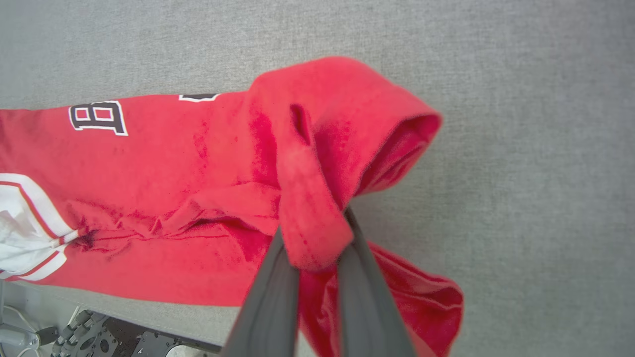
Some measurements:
How far does the surface at (243,186) lie from the point of view of this shot?
(1) 29.3 cm (2) 14.1 cm
2
How far does the surface at (541,243) lie from the point of view of this shot?
(1) 3.2 cm (2) 6.3 cm (3) 1.7 cm (4) 12.2 cm
4
How far does the surface at (80,126) lie from the point of view of this shot?
(1) 37.9 cm (2) 19.1 cm
2
How far does the surface at (536,70) lie from the point of view of this shot?
(1) 8.8 cm (2) 17.7 cm (3) 12.5 cm
3
How far does the surface at (180,152) lie from the point of view of this shot?
(1) 11.2 cm (2) 16.7 cm
2
How far does the surface at (436,70) lie from the point of view of this shot?
(1) 6.7 cm (2) 13.6 cm
2
